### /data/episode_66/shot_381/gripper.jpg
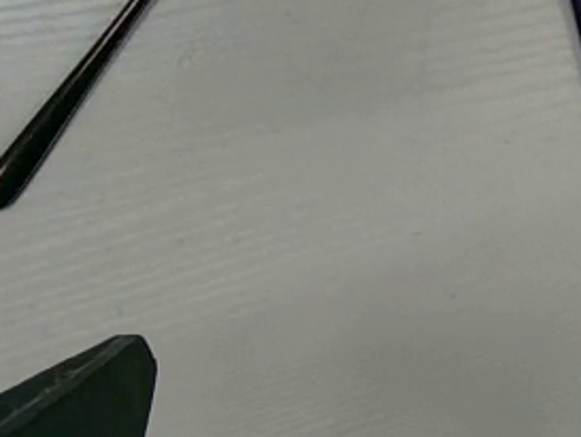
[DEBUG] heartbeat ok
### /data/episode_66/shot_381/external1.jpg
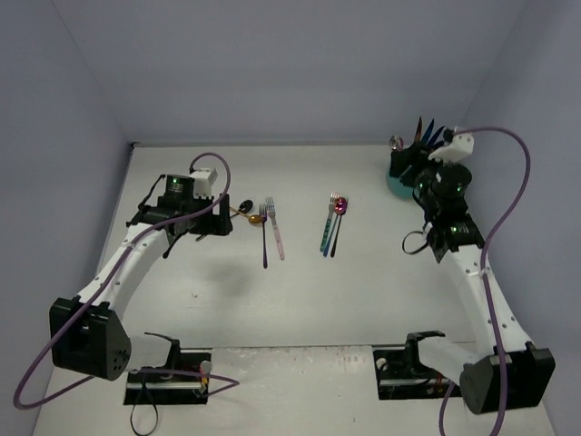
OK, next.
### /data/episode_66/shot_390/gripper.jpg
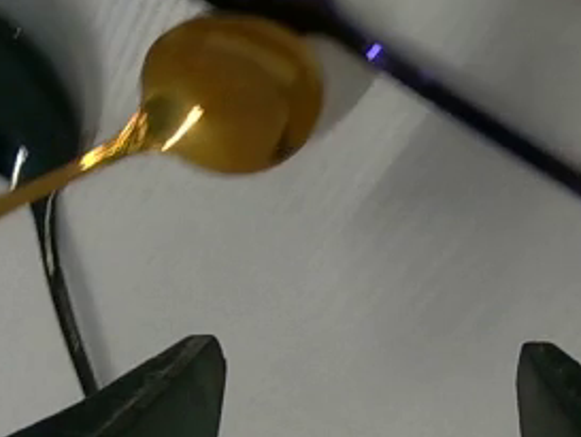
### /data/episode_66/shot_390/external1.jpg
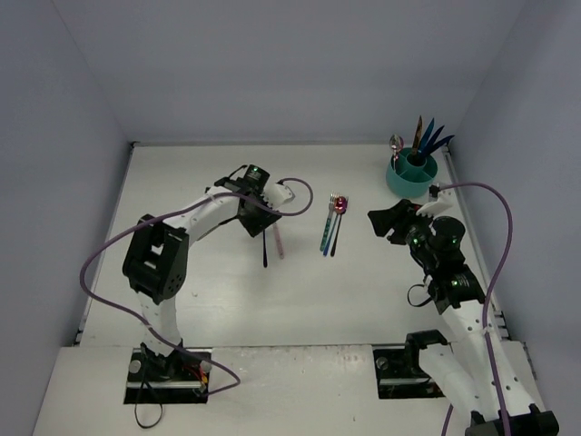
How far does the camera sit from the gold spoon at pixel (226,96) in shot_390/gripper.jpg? It's 165 mm away.
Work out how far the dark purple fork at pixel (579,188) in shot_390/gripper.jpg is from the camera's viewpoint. 168 mm, roughly.
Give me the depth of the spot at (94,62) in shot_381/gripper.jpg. Around 270 mm.
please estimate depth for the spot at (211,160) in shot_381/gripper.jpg 277 mm or so.
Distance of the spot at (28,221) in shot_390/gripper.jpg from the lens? Its depth is about 216 mm.
